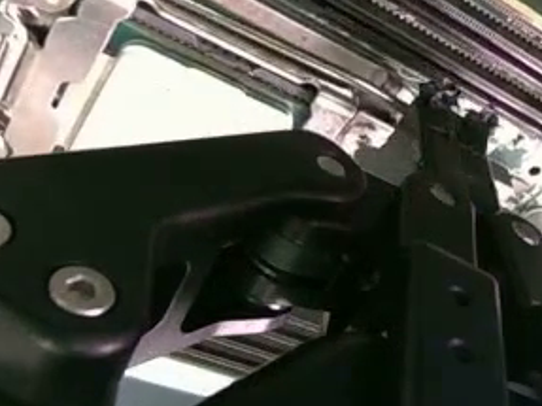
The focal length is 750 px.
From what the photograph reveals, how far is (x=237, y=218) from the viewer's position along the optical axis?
100mm

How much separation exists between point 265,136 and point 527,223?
0.05 meters

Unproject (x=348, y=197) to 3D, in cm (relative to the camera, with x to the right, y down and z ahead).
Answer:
(1.1, -0.1, 11.0)

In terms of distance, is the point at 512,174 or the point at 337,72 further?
the point at 512,174

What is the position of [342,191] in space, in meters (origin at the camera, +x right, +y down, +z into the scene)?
(0.011, -0.002, 0.110)

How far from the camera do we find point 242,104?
0.16 m

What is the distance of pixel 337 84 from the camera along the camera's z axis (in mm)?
157

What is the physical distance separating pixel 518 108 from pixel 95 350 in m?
0.11

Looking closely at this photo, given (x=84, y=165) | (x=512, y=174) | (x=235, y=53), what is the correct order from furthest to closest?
(x=512, y=174) > (x=235, y=53) > (x=84, y=165)

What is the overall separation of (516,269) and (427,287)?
0.095 feet

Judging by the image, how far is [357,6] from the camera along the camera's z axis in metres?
0.14

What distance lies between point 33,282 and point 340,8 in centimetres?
8.9

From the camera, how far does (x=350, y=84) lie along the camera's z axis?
0.16 meters

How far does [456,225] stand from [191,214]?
1.79 inches

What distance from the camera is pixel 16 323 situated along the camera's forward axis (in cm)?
7.1

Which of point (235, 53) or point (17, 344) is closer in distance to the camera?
point (17, 344)

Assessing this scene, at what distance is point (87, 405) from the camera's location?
0.08 m

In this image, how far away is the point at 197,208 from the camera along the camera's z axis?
3.73 inches

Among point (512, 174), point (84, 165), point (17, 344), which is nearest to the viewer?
point (17, 344)

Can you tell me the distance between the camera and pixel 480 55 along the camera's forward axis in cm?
14.9

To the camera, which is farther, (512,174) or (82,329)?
(512,174)

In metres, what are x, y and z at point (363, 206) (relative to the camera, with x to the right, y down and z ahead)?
(0.015, 0.001, 0.116)
